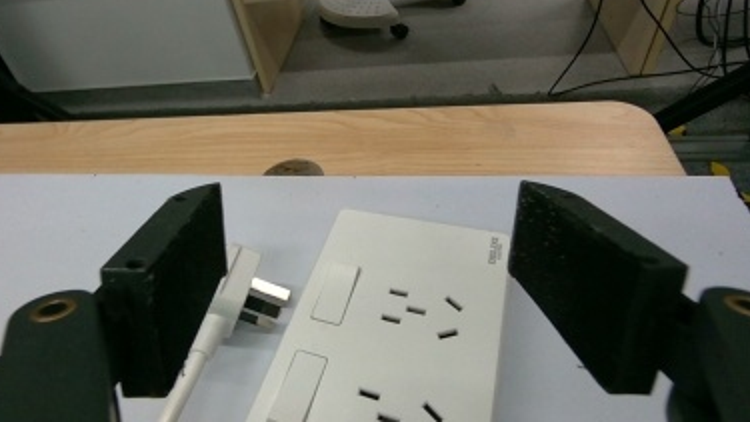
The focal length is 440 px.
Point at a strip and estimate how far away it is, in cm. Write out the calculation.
Location: (409, 341)
Opposite edges: (292, 314), (501, 337)
Size in the image = √((501 - 292)² + (337 - 314)²) = 210 px
Actual size ≈ 8.6 cm
Distance from the camera = focal length · actual size / size in the image = 440 · 8.6 / 210 = 18.0 cm
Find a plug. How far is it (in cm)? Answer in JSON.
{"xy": [243, 289], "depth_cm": 19.8}
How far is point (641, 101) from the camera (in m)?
1.220
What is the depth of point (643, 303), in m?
0.068
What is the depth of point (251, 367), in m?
0.203
